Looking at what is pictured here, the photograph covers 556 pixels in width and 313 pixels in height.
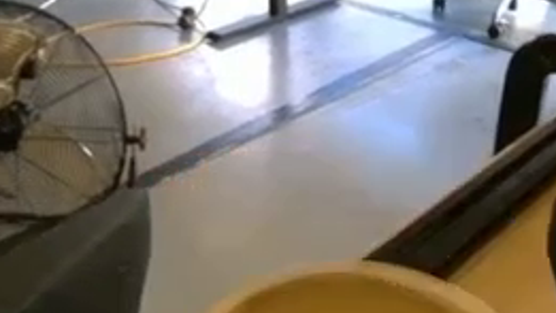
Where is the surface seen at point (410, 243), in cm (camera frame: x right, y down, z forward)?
(5.6, 3.6, 29.4)

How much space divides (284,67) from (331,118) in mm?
444

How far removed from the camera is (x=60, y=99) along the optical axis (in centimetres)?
149.7

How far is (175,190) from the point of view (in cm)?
188.1

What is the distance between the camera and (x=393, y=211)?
1783 millimetres

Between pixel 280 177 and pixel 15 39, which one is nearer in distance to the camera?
pixel 15 39

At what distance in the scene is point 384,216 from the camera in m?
1.775

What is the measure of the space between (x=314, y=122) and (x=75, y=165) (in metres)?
0.882

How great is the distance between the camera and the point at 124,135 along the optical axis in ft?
4.865

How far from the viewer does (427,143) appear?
2085 mm

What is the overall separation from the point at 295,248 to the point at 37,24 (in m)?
0.775

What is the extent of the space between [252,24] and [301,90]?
629 millimetres

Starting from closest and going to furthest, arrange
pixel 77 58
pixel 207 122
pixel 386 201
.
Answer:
pixel 77 58
pixel 386 201
pixel 207 122

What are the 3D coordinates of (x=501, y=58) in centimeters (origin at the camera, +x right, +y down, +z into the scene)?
(86.0, -37.9, 262.4)

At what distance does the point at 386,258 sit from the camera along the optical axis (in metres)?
0.284

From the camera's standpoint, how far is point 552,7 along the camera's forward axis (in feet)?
9.997

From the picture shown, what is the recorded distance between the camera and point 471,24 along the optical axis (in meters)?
2.950

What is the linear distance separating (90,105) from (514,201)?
1.269 metres

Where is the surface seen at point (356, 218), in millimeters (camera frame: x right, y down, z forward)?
(200, 153, 1767)

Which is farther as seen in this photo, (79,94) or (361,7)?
(361,7)

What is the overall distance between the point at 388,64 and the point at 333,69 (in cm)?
21.7

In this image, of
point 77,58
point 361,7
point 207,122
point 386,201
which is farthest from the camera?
point 361,7
